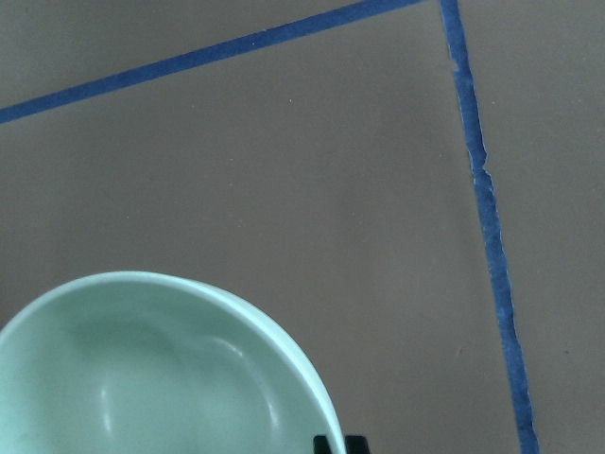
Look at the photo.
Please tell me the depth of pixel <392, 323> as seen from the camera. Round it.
10 inches

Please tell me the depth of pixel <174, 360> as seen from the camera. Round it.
8 inches

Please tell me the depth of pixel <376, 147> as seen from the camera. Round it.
10 inches

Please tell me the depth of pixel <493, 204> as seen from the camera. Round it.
10 inches

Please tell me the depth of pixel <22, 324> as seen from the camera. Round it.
7 inches

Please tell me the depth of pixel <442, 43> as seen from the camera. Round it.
10 inches

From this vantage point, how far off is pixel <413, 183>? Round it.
10 inches

